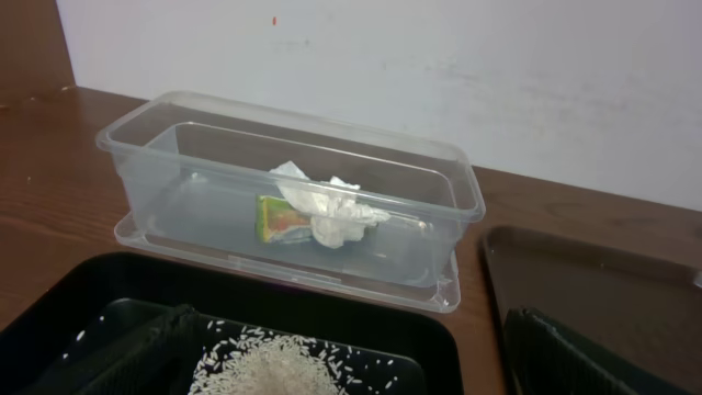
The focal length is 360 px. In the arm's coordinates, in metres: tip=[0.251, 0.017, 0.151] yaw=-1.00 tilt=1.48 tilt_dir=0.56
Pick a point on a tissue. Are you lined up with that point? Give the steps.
Tissue: pixel (342, 217)
Spot straight below the gripper: below the picture
Gap right in the picture ≈ 0.007 m
Gap up in the picture ≈ 0.182 m
Picture right, in the arm's axes = (cos(yaw), sin(yaw)) = (cos(-1.00), sin(-1.00)) = (0.540, -0.841)
Picture up, in the arm's axes = (-sin(yaw), cos(yaw)) = (0.841, 0.540)
Move = gap right · picture right + gap up · picture up = 0.007 · (0.540, -0.841) + 0.182 · (0.841, 0.540) = (0.157, 0.092) m
Goal = tip + move = (0.251, 0.017) + (0.157, 0.092) = (0.408, 0.109) m
Length of the move = √(0.157² + 0.092²) = 0.182 m
Lined up (within 0.02 m)? 0.182 ≥ 0.02, so no
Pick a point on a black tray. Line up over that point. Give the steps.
Black tray: pixel (123, 286)
Spot straight below the gripper: below the picture
Gap right in the picture ≈ -0.153 m
Gap up in the picture ≈ 0.133 m
Picture right, in the arm's axes = (cos(yaw), sin(yaw)) = (cos(-1.00), sin(-1.00)) = (0.540, -0.841)
Picture up, in the arm's axes = (-sin(yaw), cos(yaw)) = (0.841, 0.540)
Move = gap right · picture right + gap up · picture up = -0.153 · (0.540, -0.841) + 0.133 · (0.841, 0.540) = (0.029, 0.200) m
Goal = tip + move = (0.251, 0.017) + (0.029, 0.200) = (0.280, 0.217) m
Length of the move = √(0.029² + 0.200²) = 0.202 m
Lined up already (within 0.02 m)? 0.202 ≥ 0.02, so no
